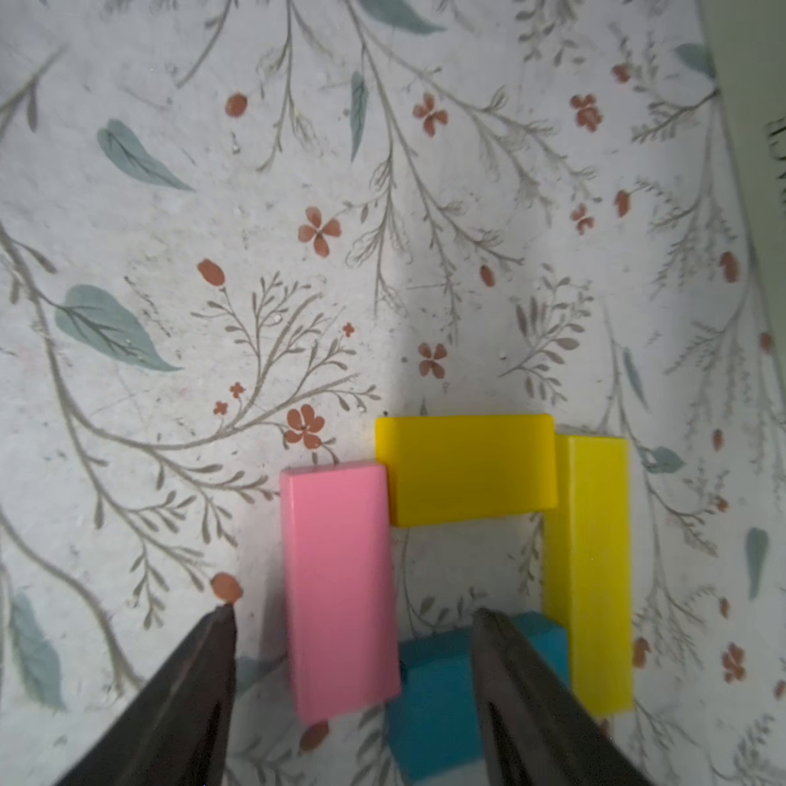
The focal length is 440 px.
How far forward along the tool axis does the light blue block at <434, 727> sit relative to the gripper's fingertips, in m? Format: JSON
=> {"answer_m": 0.010}
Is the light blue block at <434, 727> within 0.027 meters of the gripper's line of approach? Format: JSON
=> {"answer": false}
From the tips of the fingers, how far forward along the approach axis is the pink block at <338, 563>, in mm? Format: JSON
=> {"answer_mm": 24}
